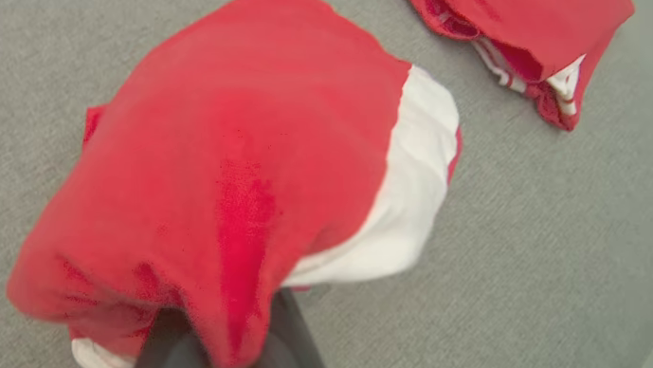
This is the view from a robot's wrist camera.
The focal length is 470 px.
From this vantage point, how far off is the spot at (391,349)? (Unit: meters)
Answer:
Looks like 0.251 m.
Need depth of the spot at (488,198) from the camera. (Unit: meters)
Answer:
It's 0.321 m away.
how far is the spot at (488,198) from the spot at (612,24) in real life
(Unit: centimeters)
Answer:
It comes to 20.4 cm.
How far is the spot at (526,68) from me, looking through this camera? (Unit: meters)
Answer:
It's 0.346 m away.
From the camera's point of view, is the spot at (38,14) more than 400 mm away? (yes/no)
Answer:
No.
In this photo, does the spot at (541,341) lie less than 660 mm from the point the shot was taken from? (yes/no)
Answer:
Yes.
